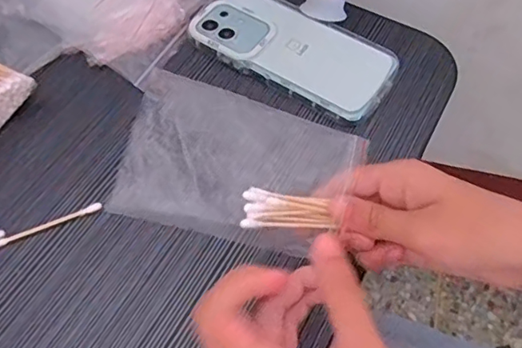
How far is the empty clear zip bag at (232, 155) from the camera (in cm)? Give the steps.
Endpoints: (147, 80), (366, 157)
Physical span ≈ 12.6 cm
Span in pixels = √((366 − 147)² + (157 − 80)²) = 232 px
Focal length ≈ 540 px
Depth = focal length × physical span ÷ span in pixels = 540 × 12.6 ÷ 232 = 29.3 cm
